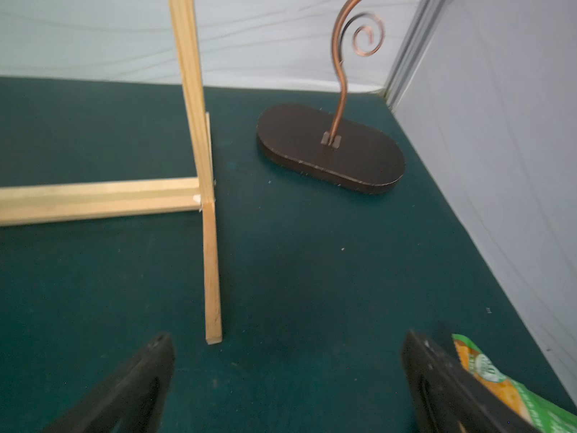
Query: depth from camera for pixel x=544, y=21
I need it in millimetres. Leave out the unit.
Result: 280
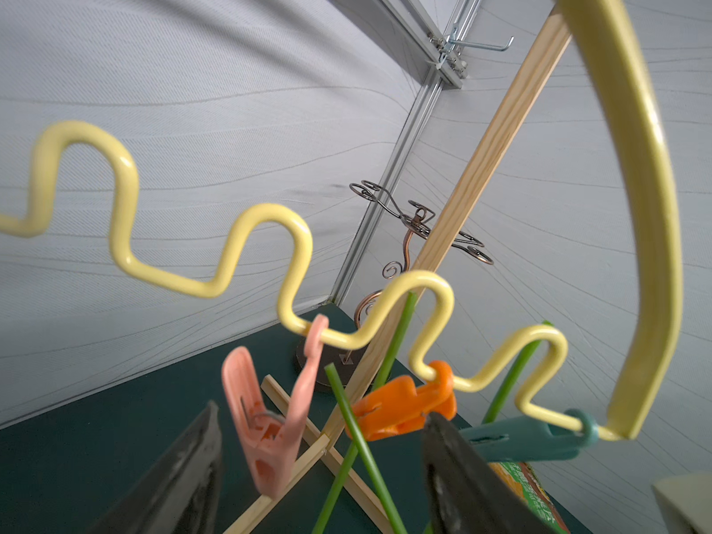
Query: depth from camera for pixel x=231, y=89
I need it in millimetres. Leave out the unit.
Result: 328
